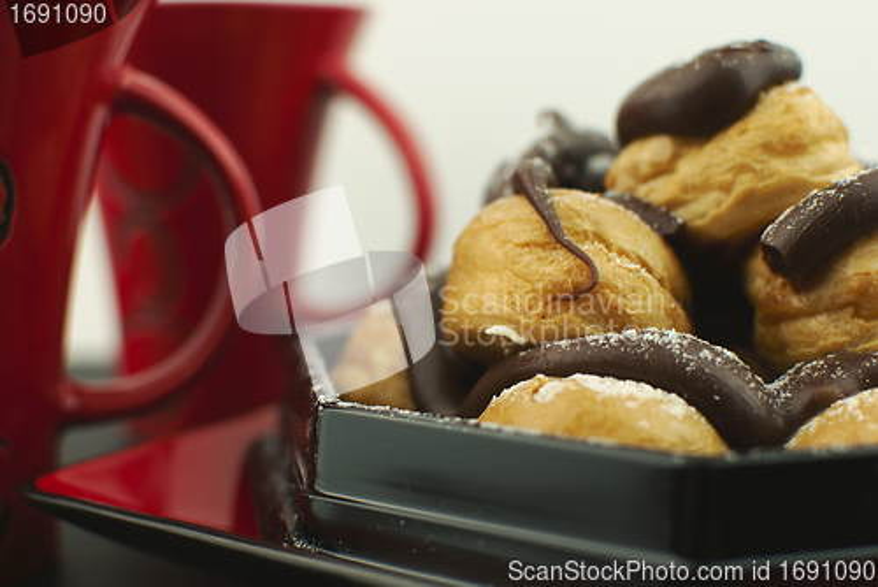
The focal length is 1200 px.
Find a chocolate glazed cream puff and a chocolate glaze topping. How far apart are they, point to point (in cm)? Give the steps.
Chocolate glazed cream puff: pixel (729, 141), depth ≈ 22.9 cm
Chocolate glaze topping: pixel (705, 92), depth ≈ 22.4 cm
Offset across the image ≈ 1.0 cm
Depth offset = 22.9 - 22.4 = 0.5 cm
Straight-line distance = √(offset across the image² + depth offset²) = √(1.0² + 0.5²) = 1.1 cm
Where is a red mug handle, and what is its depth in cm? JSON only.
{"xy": [220, 304], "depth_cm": 26.0}
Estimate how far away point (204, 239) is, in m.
0.309
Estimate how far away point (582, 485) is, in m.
0.175
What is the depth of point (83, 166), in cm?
23.2
